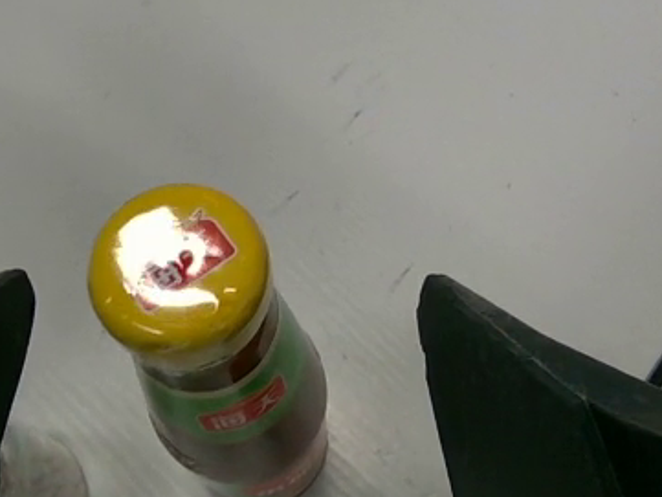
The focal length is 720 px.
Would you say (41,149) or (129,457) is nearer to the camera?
(129,457)

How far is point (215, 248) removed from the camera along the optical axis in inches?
5.09

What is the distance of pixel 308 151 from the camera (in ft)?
1.137

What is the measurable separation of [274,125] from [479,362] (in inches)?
10.01

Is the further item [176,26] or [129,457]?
[176,26]

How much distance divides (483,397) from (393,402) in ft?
0.625

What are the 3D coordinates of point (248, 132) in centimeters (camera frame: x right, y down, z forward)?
(-4.1, -5.7, 35.1)

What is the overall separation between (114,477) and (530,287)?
19.0 cm

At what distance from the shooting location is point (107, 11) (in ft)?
1.256

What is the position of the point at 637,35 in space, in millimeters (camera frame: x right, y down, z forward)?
(152, -107, 373)

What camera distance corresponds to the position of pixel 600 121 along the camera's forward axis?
352mm

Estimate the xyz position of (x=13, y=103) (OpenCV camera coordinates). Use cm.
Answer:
(-16.7, -7.6, 35.9)

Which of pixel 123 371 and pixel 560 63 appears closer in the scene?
pixel 123 371

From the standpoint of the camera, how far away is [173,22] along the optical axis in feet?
1.244

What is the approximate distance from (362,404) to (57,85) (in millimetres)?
225

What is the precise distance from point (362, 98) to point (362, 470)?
0.574ft

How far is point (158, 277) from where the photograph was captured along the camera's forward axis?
0.126 metres

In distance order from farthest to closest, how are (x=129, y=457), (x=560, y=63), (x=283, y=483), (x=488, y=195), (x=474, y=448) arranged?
(x=560, y=63), (x=488, y=195), (x=129, y=457), (x=283, y=483), (x=474, y=448)

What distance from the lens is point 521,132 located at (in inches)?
13.78

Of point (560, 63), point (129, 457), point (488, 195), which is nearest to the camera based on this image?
point (129, 457)

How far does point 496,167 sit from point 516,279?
0.180ft

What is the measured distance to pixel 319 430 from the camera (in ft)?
0.797

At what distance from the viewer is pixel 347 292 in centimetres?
31.9
